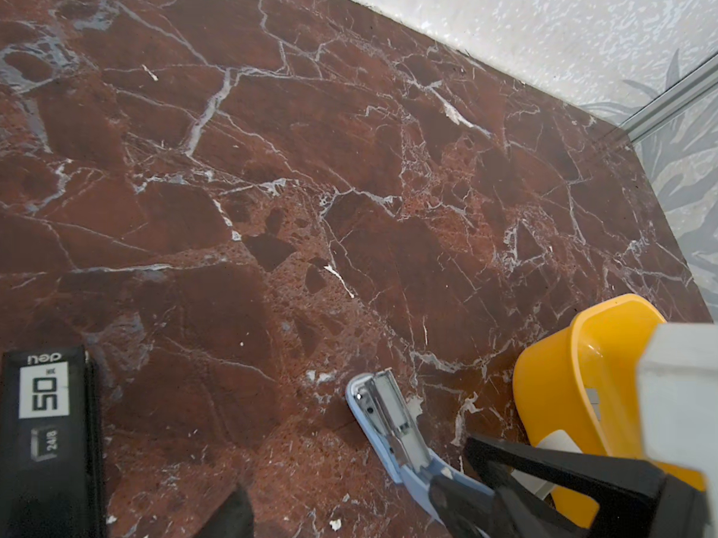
- If this photo were rotated 90 degrees counterclockwise, would the blue stapler at (385, 417) be below or above the black stapler at (44, 486)?
= above
- To place a caption next to the black stapler at (44, 486) inside the gap between the black stapler at (44, 486) and the gripper, should it sit to the right or left of the black stapler at (44, 486)?
= right
- If the blue stapler at (385, 417) and the black stapler at (44, 486) were lined up directly in front of the lens without changing how far each is from it, which would stay fully visible, the blue stapler at (385, 417) or the black stapler at (44, 486)?
= the black stapler
